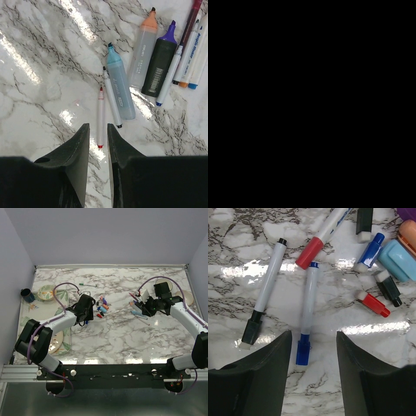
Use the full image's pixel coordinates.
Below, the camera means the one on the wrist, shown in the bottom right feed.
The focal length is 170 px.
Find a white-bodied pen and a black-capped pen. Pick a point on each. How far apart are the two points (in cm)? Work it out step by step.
White-bodied pen: pixel (309, 301), depth ≈ 17.1 cm
Black-capped pen: pixel (266, 290), depth ≈ 16.1 cm
Gap across the image ≈ 4.1 cm
Depth gap = 17.1 − 16.1 = 1.0 cm
Total distance = √(gap across the image² + depth gap²) = √(4.1² + 1.0²) = 4.2 cm
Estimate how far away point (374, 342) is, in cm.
19.3
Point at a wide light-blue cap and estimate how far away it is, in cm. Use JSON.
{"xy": [398, 260], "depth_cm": 15.9}
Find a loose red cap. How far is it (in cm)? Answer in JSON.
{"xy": [373, 304], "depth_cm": 17.0}
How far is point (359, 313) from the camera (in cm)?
18.4
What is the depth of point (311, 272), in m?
0.162
